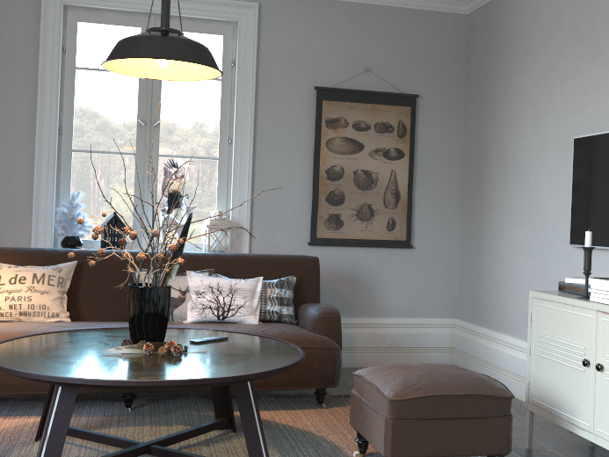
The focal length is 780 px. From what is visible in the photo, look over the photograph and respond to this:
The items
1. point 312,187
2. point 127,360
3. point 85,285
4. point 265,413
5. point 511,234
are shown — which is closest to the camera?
point 127,360

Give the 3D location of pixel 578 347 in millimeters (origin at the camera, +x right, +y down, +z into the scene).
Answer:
(1174, 509, 3310)

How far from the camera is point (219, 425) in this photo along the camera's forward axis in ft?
12.2

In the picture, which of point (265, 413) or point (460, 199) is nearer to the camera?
point (265, 413)

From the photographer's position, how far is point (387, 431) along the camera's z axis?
119 inches

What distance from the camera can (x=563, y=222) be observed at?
174 inches

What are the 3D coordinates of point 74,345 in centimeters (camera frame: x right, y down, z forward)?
(-97, 49, 334)

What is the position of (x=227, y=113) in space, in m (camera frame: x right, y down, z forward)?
(-0.54, -0.81, 5.49)

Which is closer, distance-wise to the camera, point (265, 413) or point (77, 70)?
point (265, 413)

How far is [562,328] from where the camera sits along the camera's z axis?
11.3ft

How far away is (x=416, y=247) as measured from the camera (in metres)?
5.77

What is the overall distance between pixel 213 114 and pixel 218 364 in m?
2.80

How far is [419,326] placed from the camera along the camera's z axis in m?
5.76

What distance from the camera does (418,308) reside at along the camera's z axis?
5.78 m

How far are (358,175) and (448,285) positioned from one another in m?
1.08

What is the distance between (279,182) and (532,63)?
190 centimetres

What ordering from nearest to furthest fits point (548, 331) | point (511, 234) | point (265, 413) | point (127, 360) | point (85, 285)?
1. point (127, 360)
2. point (548, 331)
3. point (265, 413)
4. point (85, 285)
5. point (511, 234)

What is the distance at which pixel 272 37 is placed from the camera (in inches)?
217

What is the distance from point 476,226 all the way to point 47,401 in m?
3.23

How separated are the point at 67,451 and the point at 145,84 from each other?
2757 millimetres

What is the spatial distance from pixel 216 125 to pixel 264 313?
1.52 m

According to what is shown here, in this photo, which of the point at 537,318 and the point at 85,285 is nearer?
the point at 537,318

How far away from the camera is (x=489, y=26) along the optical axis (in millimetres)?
5459
